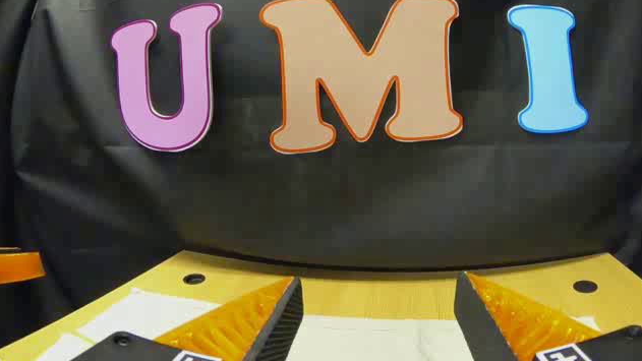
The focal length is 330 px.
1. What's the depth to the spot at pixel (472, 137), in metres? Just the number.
0.525
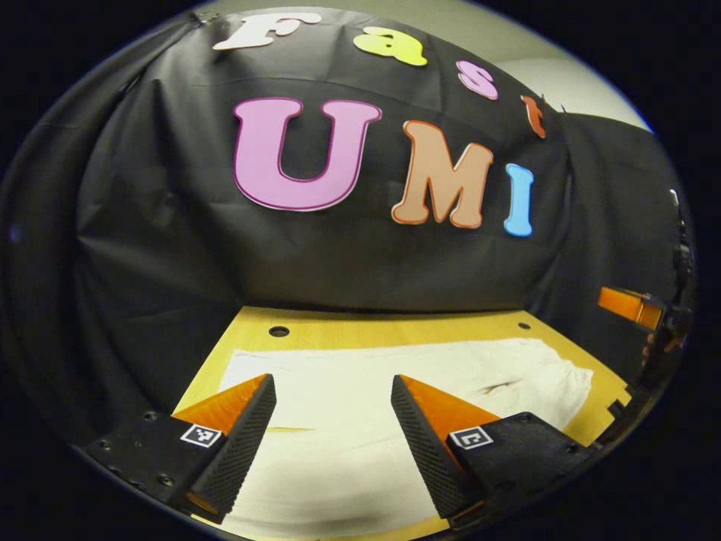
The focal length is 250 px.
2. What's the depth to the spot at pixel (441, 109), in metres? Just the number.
0.459
